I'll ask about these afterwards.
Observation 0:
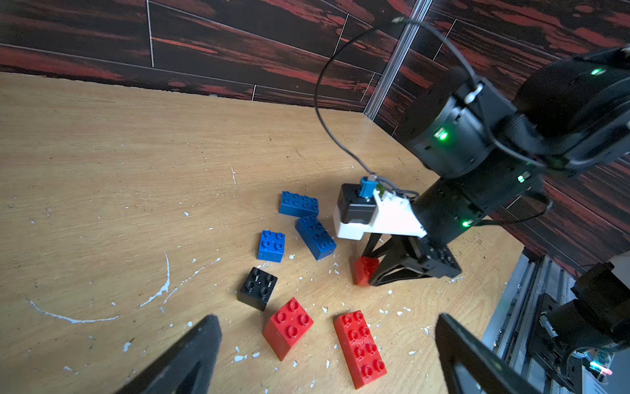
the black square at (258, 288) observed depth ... 24.0 cm
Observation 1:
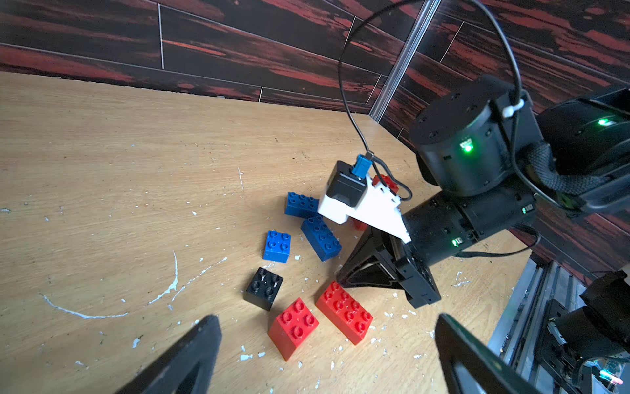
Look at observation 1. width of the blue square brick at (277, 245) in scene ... 3.2 cm
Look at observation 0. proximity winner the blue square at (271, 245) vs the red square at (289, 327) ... the red square
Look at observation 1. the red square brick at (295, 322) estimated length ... 4.7 cm
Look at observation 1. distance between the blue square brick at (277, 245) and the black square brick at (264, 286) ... 5.6 cm
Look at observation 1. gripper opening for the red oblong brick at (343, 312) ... 3.6 cm
